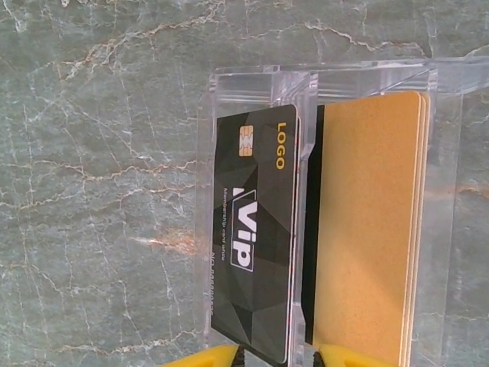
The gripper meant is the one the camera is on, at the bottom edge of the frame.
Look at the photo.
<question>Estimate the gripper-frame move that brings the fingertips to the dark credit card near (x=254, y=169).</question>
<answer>left 0.009 m, up 0.027 m, forward 0.063 m</answer>
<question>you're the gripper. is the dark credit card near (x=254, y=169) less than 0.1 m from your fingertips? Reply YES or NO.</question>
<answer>YES</answer>
